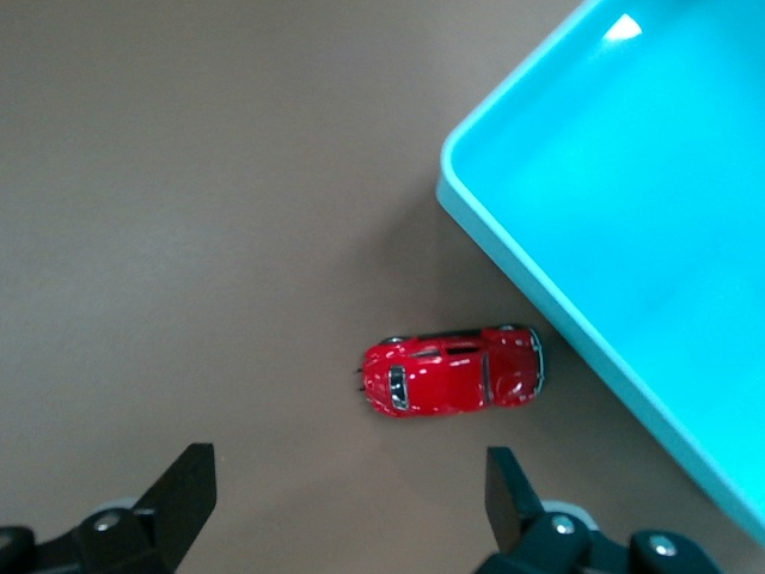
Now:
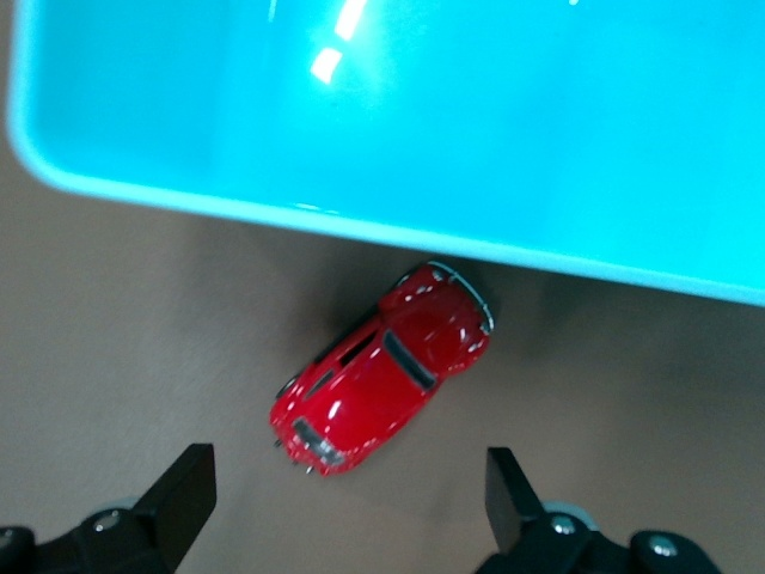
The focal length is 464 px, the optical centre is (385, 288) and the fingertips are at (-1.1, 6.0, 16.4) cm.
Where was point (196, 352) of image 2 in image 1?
[355, 278]
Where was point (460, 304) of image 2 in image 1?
[532, 367]
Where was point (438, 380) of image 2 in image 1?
[491, 402]
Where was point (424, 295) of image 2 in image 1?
[515, 347]
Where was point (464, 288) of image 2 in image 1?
[538, 359]
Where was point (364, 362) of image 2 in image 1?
[461, 360]
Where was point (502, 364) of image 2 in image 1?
[523, 420]
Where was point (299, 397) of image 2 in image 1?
[402, 352]
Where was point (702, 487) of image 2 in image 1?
out of view
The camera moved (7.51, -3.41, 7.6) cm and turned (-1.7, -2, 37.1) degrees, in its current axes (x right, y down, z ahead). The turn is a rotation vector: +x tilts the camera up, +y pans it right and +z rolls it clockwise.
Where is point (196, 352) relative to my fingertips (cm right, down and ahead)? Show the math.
In image 1: (355, 278)
Lens distortion: small
With the camera's turn undone = (355, 278) rotated by (1.7, 2, -37.1) degrees = (366, 280)
Disparity in x = 366 - 196 = 170 px
Pixels from centre = 366 - 385 = -19 px
Depth = (focal length × move right - pixels from centre × move ahead) / disparity = (464 × 7.51 - (-19) × 7.6) / 170 = (3484.64 - (-144.4)) / 170 = 3629.04 / 170 = 21.3 cm
Right of the camera = (x - centre x) × depth / focal length = (196 - 385) × 21.3 / 464 = -8.7 cm
Down from the camera = (y - centre y) × depth / focal length = (352 - 288) × 21.3 / 464 = 2.9 cm
From the fingertips = (right, down, depth) - fingertips = (-8.7, 2.9, 21.3) - (-1.1, 6.0, 16.4) = (-7.6, -3.1, 4.9) cm
Would closing now pinch that exact spot? no
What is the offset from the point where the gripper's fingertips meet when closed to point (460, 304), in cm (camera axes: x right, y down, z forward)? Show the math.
In image 1: (532, 367)
Lens distortion: small
With the camera's turn undone = (532, 367) rotated by (1.7, 2, -37.1) degrees = (563, 244)
Disparity in x = 563 - 460 = 103 px
Pixels from centre = 563 - 385 = 178 px
Depth = (focal length × move right - pixels from centre × move ahead) / disparity = (464 × 7.51 - 178 × 7.6) / 103 = (3484.64 - 1352.8) / 103 = 2131.84 / 103 = 20.7 cm
Right of the camera = (x - centre x) × depth / focal length = (460 - 385) × 20.7 / 464 = 3.3 cm
Down from the camera = (y - centre y) × depth / focal length = (304 - 288) × 20.7 / 464 = 0.7 cm
From the fingertips = (right, down, depth) - fingertips = (3.3, 0.7, 20.7) - (-1.1, 6.0, 16.4) = (4.4, -5.3, 4.3) cm
Would closing now pinch that exact spot? no
